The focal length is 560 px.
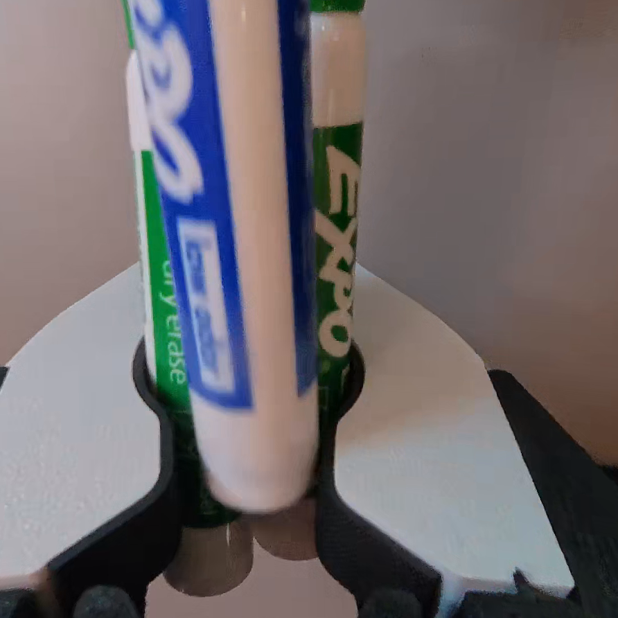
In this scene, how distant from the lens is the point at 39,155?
6.90 inches

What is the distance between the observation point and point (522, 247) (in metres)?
0.192

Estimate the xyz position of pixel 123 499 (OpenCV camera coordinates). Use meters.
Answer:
(-0.024, 0.024, 0.069)

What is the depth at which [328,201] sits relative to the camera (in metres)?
0.079

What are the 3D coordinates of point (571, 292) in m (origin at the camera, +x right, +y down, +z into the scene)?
(0.086, -0.006, 0.197)

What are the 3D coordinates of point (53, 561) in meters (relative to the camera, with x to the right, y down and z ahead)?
(-0.029, 0.029, 0.061)

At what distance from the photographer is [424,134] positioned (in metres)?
0.180

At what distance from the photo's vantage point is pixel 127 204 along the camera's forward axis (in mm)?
181

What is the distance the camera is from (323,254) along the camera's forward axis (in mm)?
82

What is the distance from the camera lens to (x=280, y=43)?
58mm

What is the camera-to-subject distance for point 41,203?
180 millimetres

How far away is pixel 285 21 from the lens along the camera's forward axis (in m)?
0.057
